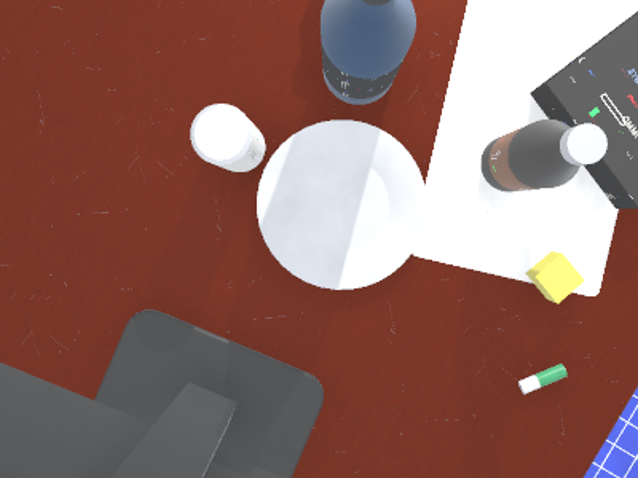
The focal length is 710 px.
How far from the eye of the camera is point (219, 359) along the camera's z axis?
0.744 m

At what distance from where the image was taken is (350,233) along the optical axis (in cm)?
74.1

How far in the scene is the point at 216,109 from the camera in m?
0.609

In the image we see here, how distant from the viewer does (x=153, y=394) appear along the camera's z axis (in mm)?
747

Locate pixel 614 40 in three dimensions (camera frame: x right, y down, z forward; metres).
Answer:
(0.290, -0.195, 0.674)

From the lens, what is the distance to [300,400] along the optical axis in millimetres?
744

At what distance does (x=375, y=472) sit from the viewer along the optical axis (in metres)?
0.756

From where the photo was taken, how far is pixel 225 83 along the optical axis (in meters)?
0.741

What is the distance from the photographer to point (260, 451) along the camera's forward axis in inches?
29.42

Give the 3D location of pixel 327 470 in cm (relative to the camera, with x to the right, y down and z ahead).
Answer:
(1.0, 24.5, 75.7)

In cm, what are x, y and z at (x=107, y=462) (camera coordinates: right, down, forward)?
(-16.4, 17.4, 56.4)

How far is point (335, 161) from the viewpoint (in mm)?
738

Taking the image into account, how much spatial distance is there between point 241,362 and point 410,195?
24.7 cm

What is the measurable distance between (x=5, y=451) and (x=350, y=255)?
1.189 ft
